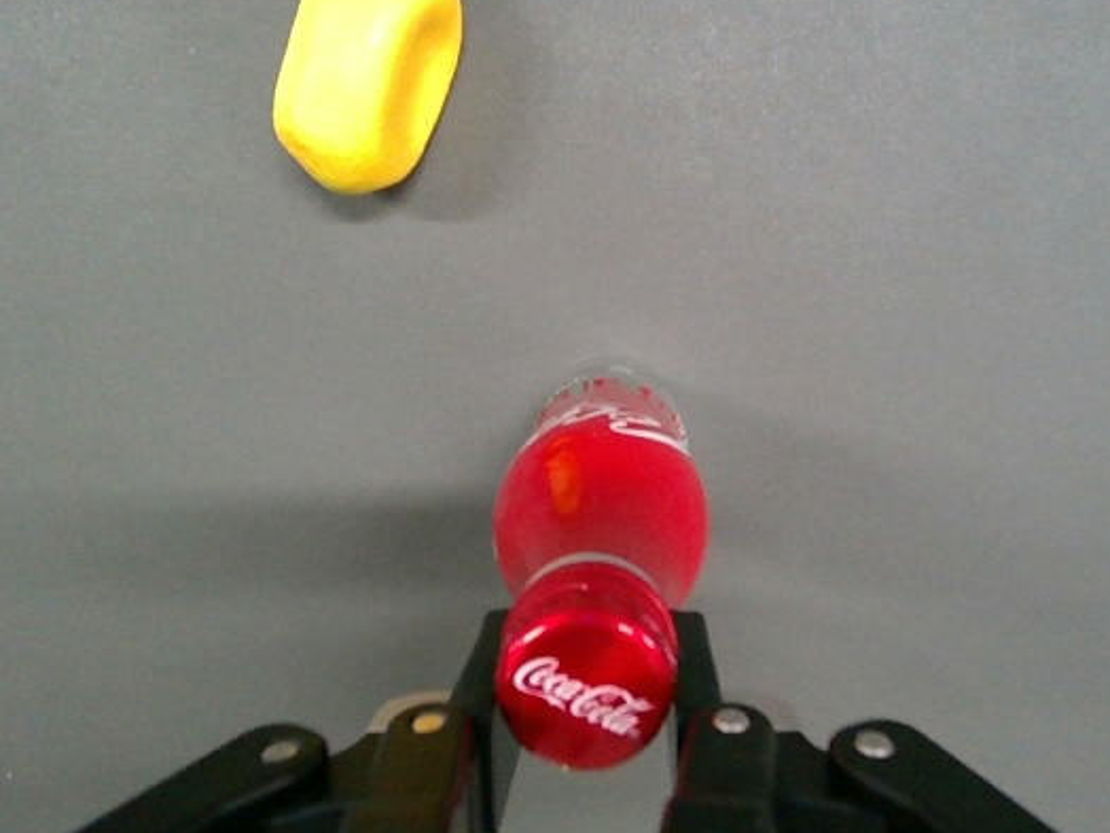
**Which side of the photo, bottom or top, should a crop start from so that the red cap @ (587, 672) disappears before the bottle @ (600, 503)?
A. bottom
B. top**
A

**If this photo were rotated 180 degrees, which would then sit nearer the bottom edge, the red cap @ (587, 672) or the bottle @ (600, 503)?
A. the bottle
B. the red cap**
A

